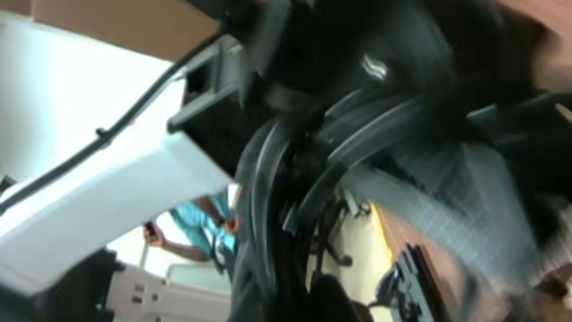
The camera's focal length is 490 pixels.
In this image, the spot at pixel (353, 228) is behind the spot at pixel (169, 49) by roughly 1.590 m.
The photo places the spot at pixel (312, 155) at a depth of 0.111 m.
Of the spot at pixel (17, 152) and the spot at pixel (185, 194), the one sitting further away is the spot at pixel (17, 152).
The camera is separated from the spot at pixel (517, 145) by 0.105 m.
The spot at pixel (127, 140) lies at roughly 0.265 m from the camera.
